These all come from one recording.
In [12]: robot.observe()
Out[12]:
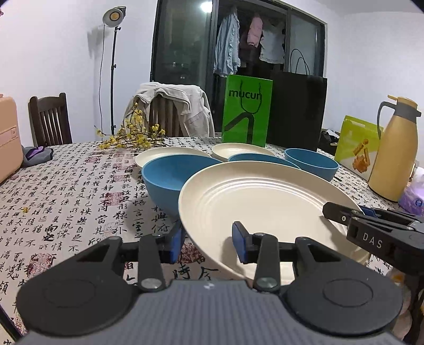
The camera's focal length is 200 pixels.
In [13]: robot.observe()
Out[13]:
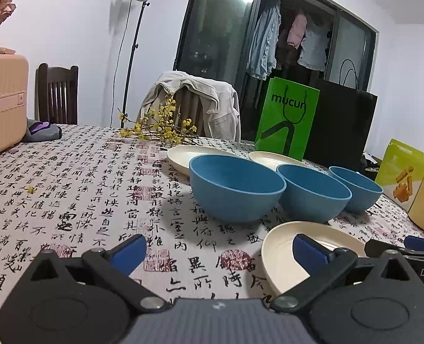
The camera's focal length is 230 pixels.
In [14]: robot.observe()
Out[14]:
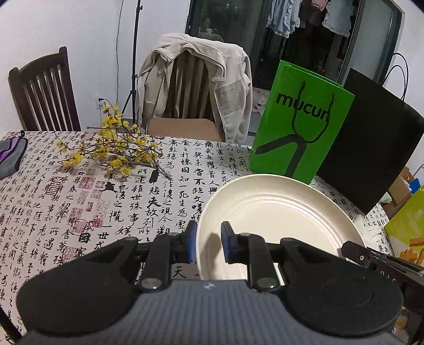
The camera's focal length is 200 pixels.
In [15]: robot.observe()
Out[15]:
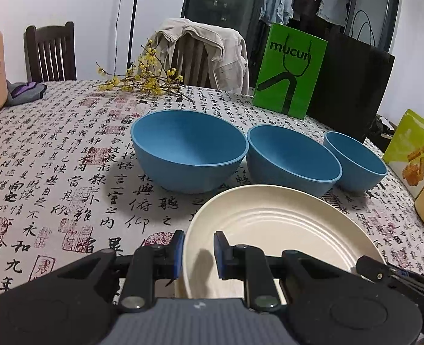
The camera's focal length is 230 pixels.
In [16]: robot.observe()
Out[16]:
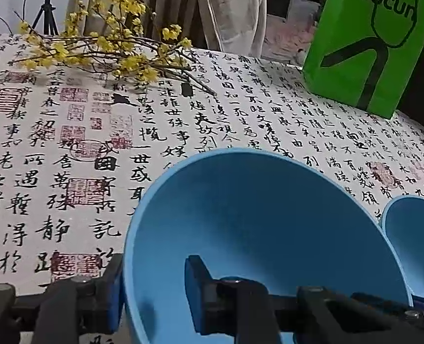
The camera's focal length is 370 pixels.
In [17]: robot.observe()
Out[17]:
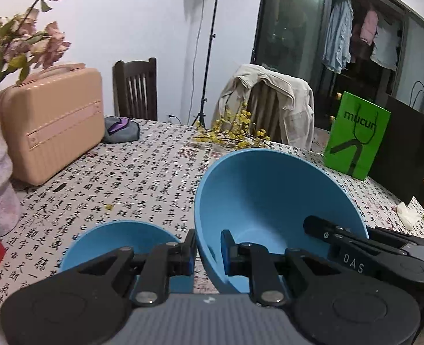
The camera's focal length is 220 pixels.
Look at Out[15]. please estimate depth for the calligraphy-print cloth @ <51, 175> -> 0.28 metres
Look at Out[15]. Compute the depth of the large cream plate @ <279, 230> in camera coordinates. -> 0.22 metres
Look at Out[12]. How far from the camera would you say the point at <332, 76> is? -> 2.32 metres
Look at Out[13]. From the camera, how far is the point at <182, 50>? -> 1.97 metres
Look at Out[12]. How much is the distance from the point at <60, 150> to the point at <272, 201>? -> 0.79 metres
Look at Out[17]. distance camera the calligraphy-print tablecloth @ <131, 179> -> 0.49 metres
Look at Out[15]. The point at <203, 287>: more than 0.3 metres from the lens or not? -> no
